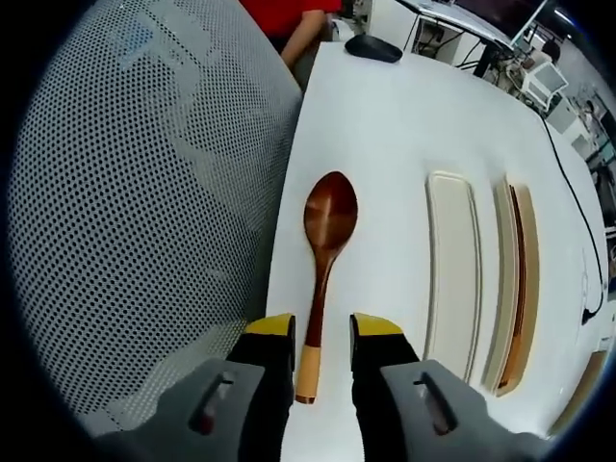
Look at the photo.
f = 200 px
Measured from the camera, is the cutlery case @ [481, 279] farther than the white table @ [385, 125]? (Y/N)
N.
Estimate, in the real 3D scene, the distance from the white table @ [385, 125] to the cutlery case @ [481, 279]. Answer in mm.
Straight line: 187 mm.
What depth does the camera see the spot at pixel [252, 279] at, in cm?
The spot at pixel [252, 279] sits about 16.8 cm away.
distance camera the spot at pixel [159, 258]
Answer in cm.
It's about 9.1 cm away.
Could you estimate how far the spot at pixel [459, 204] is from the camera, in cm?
Estimated at 16.3 cm.
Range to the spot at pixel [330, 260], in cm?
Maybe 15.0 cm.
